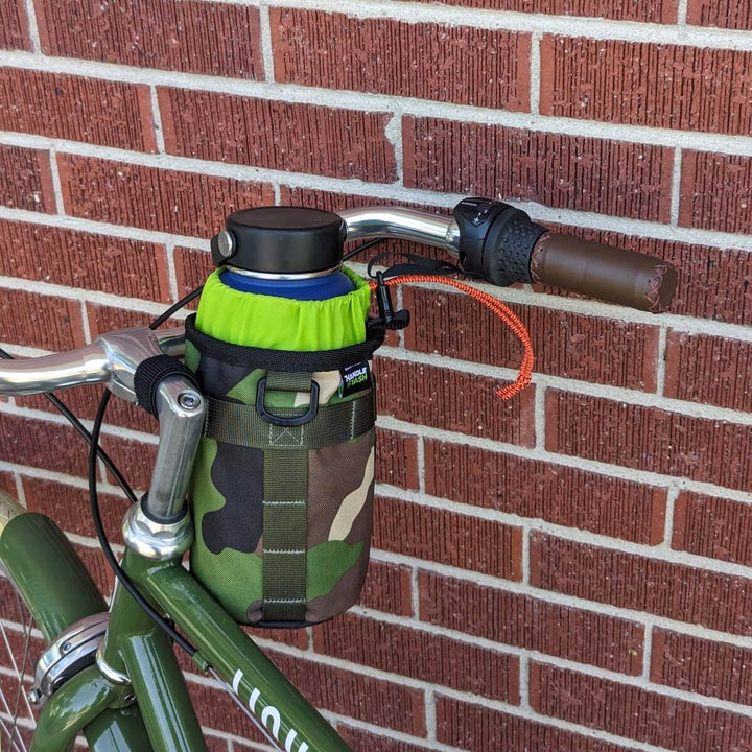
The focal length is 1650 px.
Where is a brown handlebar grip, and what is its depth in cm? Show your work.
Pixel: (604, 272)
Edges: (532, 254), (675, 289)
Span in pixels = sqrt((675 - 532)^2 + (289 - 254)^2) = 147 px
True span ≈ 8.6 cm
Depth = focal length * true span / span in pixels = 1650 * 8.6 / 147 = 96.5 cm
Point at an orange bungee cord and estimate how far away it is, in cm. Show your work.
Pixel: (497, 311)
Edges: (405, 274), (531, 366)
Span in pixels = sqrt((531 - 405)^2 + (366 - 274)^2) = 156 px
True span ≈ 9.8 cm
Depth = focal length * true span / span in pixels = 1650 * 9.8 / 156 = 103.7 cm
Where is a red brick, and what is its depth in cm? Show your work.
Pixel: (539, 167)
Edges: (405, 148), (668, 186)
Span in pixels = sqrt((668 - 405)^2 + (186 - 148)^2) = 266 px
True span ≈ 18.1 cm
Depth = focal length * true span / span in pixels = 1650 * 18.1 / 266 = 112.3 cm
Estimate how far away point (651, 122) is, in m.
1.076
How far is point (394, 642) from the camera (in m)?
1.368
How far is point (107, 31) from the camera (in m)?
1.229
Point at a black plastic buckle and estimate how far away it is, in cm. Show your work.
Pixel: (283, 418)
Edges: (256, 404), (318, 410)
Span in pixels = sqrt((318 - 256)^2 + (410 - 404)^2) = 62 px
True span ≈ 3.6 cm
Depth = focal length * true span / span in pixels = 1650 * 3.6 / 62 = 95.8 cm
